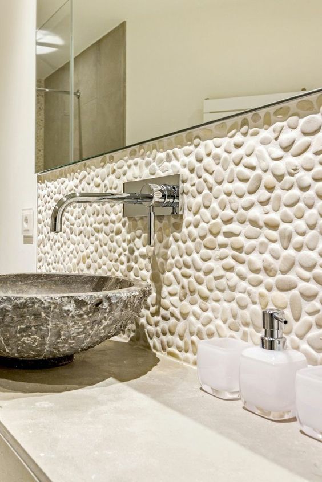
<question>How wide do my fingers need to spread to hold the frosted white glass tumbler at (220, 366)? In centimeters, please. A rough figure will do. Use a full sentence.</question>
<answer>From the image, the width of the frosted white glass tumbler at (220, 366) is estimated at 7 centimeters.</answer>
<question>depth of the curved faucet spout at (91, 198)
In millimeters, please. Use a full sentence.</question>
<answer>Measured from the camera, the curved faucet spout at (91, 198) is 1436 millimeters away.</answer>
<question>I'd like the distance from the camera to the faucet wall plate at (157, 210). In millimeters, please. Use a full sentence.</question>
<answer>The faucet wall plate at (157, 210) has a depth from the camera of 1496 millimeters.</answer>
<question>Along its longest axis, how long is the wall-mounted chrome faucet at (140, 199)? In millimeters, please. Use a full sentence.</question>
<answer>The length of the wall-mounted chrome faucet at (140, 199) is about 247 millimeters.</answer>
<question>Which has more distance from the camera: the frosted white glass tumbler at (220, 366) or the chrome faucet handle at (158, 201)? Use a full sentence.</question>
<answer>Between the chrome faucet handle at (158, 201) and the frosted white glass tumbler at (220, 366), the one lying at greater depth is the chrome faucet handle.</answer>
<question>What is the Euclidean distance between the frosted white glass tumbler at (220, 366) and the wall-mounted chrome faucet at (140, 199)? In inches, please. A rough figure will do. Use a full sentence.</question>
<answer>The 3D distance between the frosted white glass tumbler at (220, 366) and the wall-mounted chrome faucet at (140, 199) comes to 15 inches.</answer>
